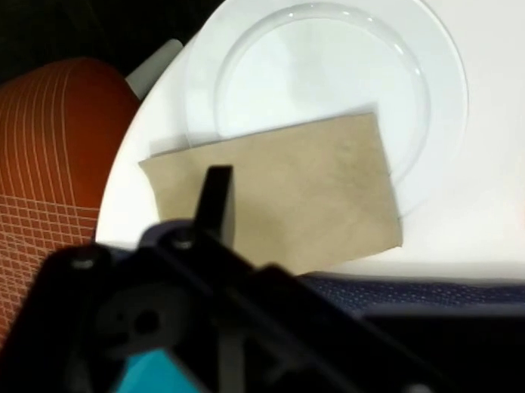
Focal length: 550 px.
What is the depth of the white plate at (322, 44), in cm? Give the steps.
True size ~ 17.5 cm
Edges: (200, 31), (465, 119)
Size in the image = sqrt((465 - 200)**2 + (119 - 31)**2) = 279 px
Distance from the camera = focal length * true size / size in the image = 550 * 17.5 / 279 = 34.5 cm
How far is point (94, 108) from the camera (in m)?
0.729
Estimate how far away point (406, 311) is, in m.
0.374
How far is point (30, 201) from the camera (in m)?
0.731
